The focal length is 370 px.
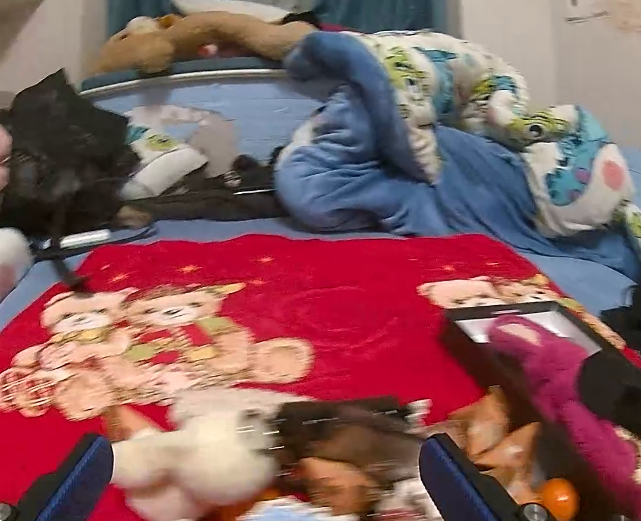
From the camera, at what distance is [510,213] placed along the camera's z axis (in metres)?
0.90

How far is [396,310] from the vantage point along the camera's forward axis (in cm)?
49.0

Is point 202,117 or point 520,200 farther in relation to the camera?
point 202,117

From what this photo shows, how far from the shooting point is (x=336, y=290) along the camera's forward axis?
540 mm

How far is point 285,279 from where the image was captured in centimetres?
57.0

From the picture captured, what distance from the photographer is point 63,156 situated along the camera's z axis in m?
0.75

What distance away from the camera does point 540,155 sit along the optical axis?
2.883ft

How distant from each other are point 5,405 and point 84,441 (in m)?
0.28

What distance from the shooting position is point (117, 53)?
1.09 metres

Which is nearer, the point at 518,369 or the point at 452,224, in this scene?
the point at 518,369

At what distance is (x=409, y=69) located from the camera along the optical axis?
0.83 metres

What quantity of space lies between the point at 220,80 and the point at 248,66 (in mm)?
112

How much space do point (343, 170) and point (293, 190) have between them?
0.13m

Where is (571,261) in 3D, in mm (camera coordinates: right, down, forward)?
(674, -31, 806)

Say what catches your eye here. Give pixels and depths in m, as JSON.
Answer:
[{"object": "black bag", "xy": [57, 158], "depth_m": 0.730}, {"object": "tray", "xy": [461, 336], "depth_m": 0.366}, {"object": "white plush", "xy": [200, 461], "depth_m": 0.142}, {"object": "red bear-print blanket", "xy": [295, 301], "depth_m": 0.500}]

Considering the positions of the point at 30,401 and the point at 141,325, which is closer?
the point at 30,401

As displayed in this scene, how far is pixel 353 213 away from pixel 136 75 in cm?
96.4

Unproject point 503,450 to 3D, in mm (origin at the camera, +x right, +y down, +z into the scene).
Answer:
(142, 130, 218)
